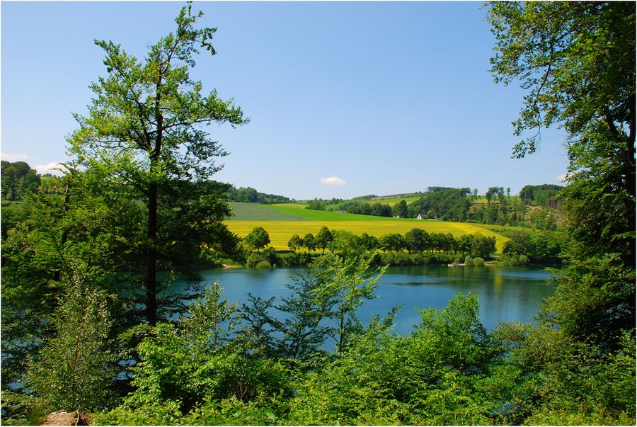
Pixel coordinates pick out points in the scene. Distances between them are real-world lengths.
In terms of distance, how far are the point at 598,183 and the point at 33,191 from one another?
578 inches

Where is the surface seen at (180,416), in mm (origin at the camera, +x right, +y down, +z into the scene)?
(-2178, 3197, 5969)

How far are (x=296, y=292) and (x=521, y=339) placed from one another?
8.29 metres

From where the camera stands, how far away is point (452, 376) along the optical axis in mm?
7707

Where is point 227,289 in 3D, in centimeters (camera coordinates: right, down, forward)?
(-768, 640, 3203)

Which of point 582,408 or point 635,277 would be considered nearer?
point 582,408

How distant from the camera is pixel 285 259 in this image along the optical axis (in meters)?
49.7

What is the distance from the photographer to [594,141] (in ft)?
26.6

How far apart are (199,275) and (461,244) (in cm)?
6180

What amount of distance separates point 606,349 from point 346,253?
943cm

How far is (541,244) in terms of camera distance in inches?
2211

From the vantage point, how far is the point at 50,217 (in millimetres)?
8930

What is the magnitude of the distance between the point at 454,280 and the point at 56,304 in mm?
40726

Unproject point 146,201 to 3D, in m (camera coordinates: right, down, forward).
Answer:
(-4.37, -0.31, 9.62)

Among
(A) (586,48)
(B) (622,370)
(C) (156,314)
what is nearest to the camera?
(A) (586,48)

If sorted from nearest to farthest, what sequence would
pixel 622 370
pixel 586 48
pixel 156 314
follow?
pixel 586 48
pixel 622 370
pixel 156 314

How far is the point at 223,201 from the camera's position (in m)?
10.3

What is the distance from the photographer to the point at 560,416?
20.9 feet

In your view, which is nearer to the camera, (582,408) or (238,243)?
(582,408)

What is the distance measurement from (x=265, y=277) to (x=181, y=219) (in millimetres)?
30894

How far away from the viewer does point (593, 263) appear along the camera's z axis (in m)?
10.1

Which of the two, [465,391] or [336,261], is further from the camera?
[336,261]

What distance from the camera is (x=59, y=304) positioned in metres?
8.17
